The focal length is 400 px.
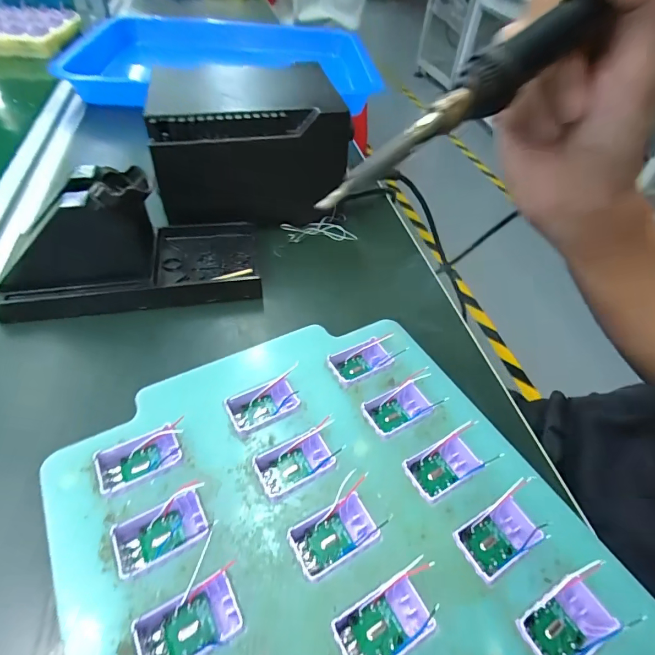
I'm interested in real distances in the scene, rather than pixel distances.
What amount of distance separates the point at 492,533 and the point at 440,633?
4.5 centimetres

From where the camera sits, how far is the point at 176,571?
139mm

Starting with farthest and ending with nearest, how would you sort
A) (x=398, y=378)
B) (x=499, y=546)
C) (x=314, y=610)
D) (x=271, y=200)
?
(x=271, y=200) → (x=398, y=378) → (x=499, y=546) → (x=314, y=610)

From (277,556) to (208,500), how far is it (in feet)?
0.112

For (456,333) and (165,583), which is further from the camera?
(456,333)

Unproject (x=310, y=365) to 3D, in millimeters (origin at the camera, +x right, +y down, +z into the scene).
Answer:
(-9, 20, 204)

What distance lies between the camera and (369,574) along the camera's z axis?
143mm

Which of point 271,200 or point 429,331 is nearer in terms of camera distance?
point 429,331

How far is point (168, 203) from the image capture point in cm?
29.2

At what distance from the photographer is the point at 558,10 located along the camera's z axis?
0.150 meters

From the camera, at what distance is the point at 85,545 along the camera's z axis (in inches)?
5.58

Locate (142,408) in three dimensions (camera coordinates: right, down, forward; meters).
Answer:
(-0.084, 0.037, 0.181)

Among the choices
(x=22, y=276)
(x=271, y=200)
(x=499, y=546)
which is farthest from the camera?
(x=271, y=200)

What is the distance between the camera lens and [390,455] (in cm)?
17.5

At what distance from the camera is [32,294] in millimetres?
239

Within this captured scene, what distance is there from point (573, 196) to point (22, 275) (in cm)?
30.9

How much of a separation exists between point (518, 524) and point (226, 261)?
23.4 centimetres

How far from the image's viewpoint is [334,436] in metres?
0.179

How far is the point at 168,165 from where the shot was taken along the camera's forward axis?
0.277 meters

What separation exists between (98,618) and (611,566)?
183 mm

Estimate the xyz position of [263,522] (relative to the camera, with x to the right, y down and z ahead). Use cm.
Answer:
(-2.4, 7.4, 15.2)

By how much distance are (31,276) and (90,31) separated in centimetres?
61.2

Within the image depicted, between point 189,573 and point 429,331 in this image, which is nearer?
point 189,573
